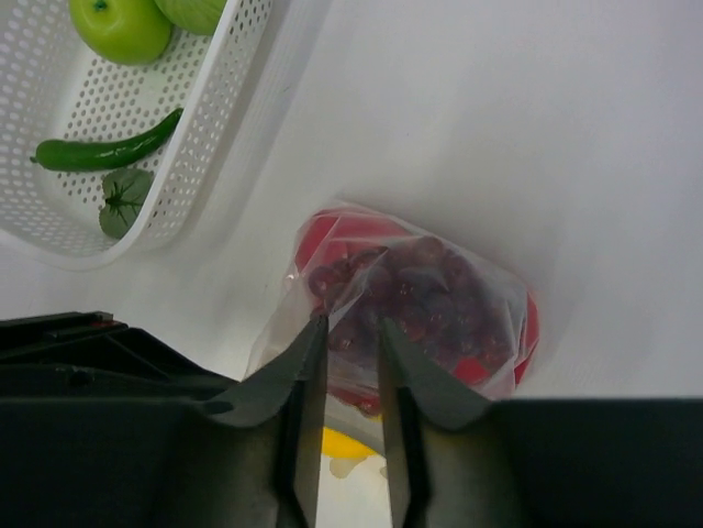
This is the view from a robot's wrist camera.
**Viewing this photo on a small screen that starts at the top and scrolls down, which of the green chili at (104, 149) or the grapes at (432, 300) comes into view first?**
The green chili.

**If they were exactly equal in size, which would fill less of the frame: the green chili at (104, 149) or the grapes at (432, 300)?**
The green chili.

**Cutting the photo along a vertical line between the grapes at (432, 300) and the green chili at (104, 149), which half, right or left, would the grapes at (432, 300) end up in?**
Right.

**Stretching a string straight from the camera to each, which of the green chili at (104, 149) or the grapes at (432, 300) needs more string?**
The green chili.

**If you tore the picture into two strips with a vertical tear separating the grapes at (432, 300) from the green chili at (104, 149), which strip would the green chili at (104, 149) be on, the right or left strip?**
Left.

